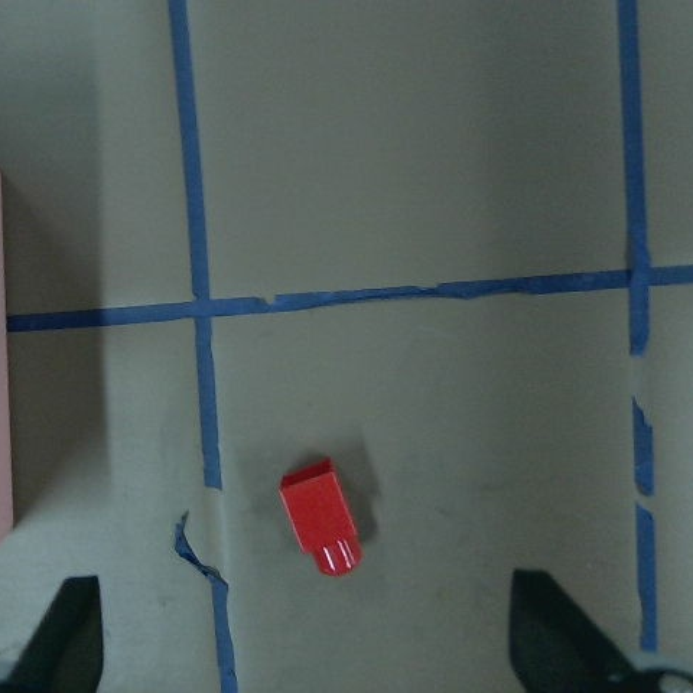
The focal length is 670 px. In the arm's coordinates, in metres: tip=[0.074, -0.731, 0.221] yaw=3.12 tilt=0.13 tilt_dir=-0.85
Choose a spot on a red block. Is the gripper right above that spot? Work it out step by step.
Red block: pixel (312, 494)
Going straight down, the gripper lands at: (310, 441)
Gap right in the image ≈ 0.001 m
Gap up in the image ≈ -0.023 m
Image right, in the arm's axes = (cos(yaw), sin(yaw)) = (cos(3.12), sin(3.12)) = (-1.000, 0.022)
Image up, in the arm's axes = (-sin(yaw), cos(yaw)) = (-0.022, -1.000)
Move = gap right * image right + gap up * image up = 0.001 * (-1.000, 0.022) + (-0.023) * (-0.022, -1.000) = (0.000, 0.023) m
Goal = tip + move = (0.074, -0.731) + (0.000, 0.023) = (0.074, -0.708) m
Length of the move = sqrt(0.000^2 + 0.023^2) = 0.023 m
Lined up (within 0.02 m)? 0.023 >= 0.02, so no
